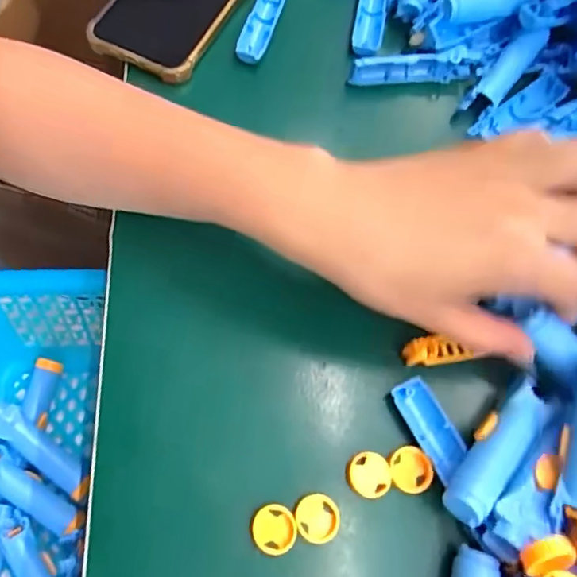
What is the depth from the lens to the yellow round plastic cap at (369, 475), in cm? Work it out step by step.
Opposite edges: (369, 451), (369, 499)
Actual size across the view ≈ 2.2 cm
Size in pixels = 499 − 451 = 48 px
Focal length ≈ 540 px
Depth = focal length × actual size ÷ size in pixels = 540 × 2.2 ÷ 48 = 24.8 cm
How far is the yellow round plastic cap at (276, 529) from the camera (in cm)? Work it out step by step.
Opposite edges: (273, 503), (273, 556)
Actual size across the view ≈ 2.4 cm
Size in pixels = 556 − 503 = 53 px
Depth = focal length × actual size ÷ size in pixels = 540 × 2.4 ÷ 53 = 24.5 cm
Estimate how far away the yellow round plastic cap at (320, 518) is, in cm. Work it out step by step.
Opposite edges: (316, 492), (316, 544)
Actual size across the view ≈ 2.3 cm
Size in pixels = 544 − 492 = 52 px
Depth = focal length × actual size ÷ size in pixels = 540 × 2.3 ÷ 52 = 23.9 cm
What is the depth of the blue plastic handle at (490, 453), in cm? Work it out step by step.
Opposite edges: (534, 390), (454, 516)
Actual size across the view ≈ 6.7 cm
Size in pixels = √((534 − 454)² + (516 − 390)²) = 149 px
Depth = focal length × actual size ÷ size in pixels = 540 × 6.7 ÷ 149 = 24.3 cm
